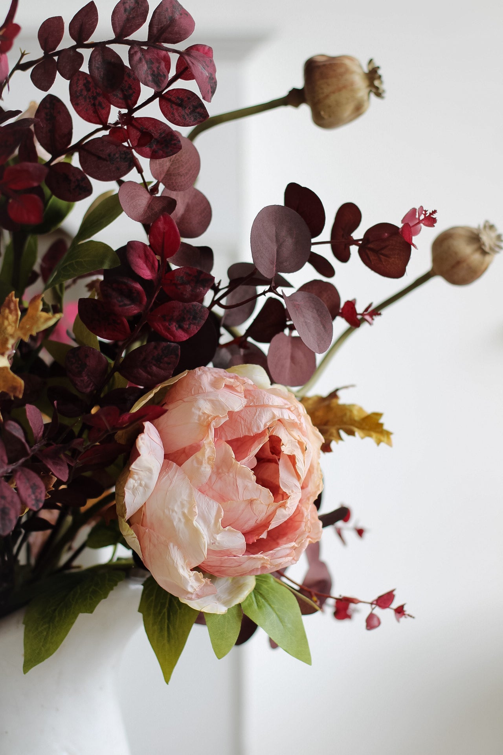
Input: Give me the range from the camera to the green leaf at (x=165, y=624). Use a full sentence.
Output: Seen from the camera, the green leaf at (x=165, y=624) lies at a depth of 444 mm.
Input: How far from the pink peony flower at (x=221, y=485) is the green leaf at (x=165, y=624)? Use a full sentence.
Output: The direct distance between the green leaf at (x=165, y=624) and the pink peony flower at (x=221, y=485) works out to 82 mm.
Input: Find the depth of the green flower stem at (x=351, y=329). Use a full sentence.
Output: The green flower stem at (x=351, y=329) appears at a camera distance of 510 mm.
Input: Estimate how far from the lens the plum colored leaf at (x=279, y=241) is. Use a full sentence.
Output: The picture puts the plum colored leaf at (x=279, y=241) at a depth of 430 mm.
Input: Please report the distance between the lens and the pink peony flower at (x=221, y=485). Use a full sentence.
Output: The pink peony flower at (x=221, y=485) appears at a camera distance of 406 mm.
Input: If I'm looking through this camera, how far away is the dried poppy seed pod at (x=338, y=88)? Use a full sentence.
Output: Looking through the camera, the dried poppy seed pod at (x=338, y=88) is about 491 mm away.
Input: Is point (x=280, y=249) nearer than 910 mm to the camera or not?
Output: yes
